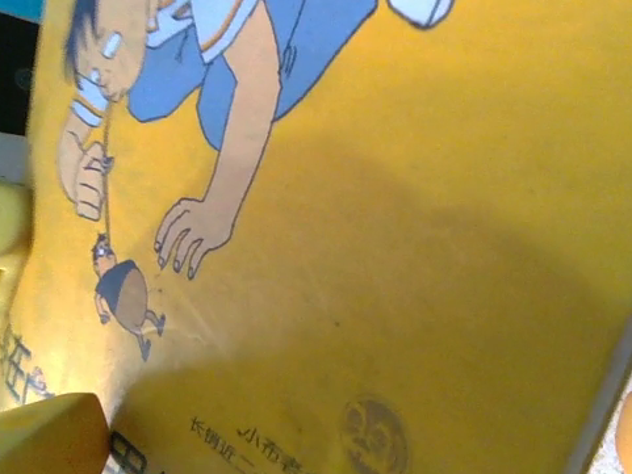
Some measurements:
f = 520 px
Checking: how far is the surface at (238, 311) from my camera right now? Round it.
8 cm
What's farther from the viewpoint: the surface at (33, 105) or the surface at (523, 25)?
the surface at (33, 105)
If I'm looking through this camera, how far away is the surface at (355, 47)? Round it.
7 cm
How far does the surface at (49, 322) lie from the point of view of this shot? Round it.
12 cm
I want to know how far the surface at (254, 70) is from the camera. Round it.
8 cm
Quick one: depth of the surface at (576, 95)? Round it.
5 cm
